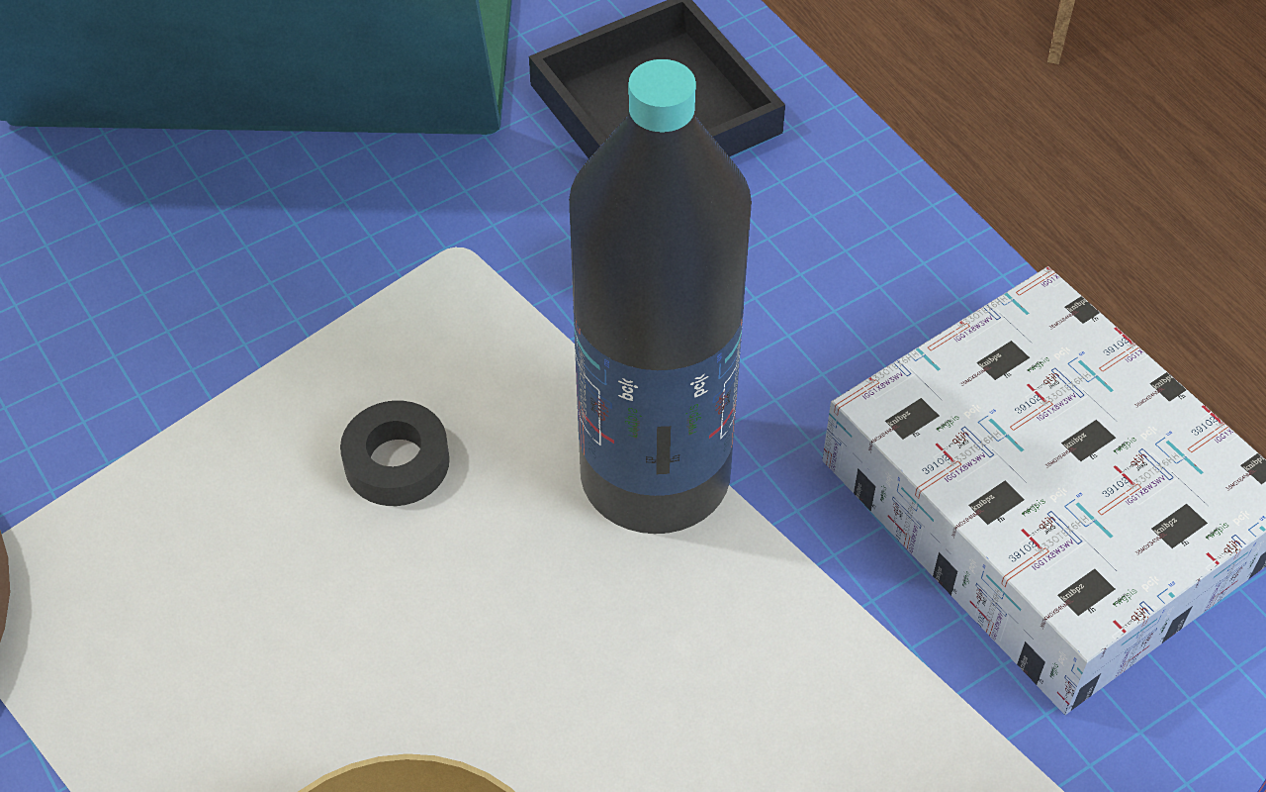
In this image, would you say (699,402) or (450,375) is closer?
(699,402)

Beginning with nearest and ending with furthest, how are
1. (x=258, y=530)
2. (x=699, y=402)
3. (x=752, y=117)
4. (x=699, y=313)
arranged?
1. (x=699, y=313)
2. (x=699, y=402)
3. (x=258, y=530)
4. (x=752, y=117)

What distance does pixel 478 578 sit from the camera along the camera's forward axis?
104.2 centimetres

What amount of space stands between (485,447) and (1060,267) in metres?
1.11

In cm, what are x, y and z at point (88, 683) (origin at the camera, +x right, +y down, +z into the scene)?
(-29.3, 15.5, 100.4)

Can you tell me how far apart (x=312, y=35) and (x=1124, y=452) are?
0.53 metres

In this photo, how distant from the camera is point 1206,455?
1.02 meters

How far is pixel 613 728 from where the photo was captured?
98.8cm

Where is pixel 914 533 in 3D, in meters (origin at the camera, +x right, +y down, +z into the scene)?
(0.156, 0.076, 1.036)

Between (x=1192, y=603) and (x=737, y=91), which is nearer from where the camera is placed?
(x=1192, y=603)

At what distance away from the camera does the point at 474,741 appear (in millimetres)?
984

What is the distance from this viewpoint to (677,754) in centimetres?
97.9

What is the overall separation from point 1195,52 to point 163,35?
148.9cm

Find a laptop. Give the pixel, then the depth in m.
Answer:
(255, 64), 1.153 m

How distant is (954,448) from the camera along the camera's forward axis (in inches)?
40.23

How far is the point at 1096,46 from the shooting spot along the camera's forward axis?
2.25m

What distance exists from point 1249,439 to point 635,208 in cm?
123.1

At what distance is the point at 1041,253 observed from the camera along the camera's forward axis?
205.5cm
